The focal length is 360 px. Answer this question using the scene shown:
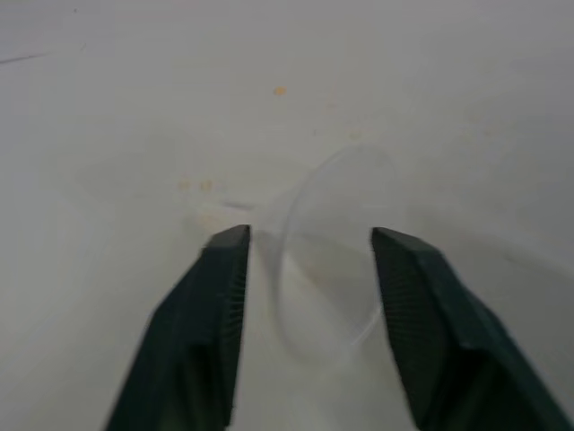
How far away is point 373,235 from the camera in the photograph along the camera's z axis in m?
0.100

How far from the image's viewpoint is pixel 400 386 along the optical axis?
0.080m

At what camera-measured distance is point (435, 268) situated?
70 mm

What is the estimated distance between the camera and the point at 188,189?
0.501 ft

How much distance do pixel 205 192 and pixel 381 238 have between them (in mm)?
83

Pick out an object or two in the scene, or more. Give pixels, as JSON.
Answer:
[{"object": "clear funnel", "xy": [328, 268]}]

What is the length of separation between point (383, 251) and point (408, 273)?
1.9cm

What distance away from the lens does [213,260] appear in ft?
0.242

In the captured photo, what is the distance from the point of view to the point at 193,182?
154 millimetres

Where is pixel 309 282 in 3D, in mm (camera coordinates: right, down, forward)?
(7, 21, 111)

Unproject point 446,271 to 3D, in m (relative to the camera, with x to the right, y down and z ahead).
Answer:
(0.032, 0.011, 0.070)

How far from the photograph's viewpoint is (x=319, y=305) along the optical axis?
105mm

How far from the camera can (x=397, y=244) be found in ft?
0.273
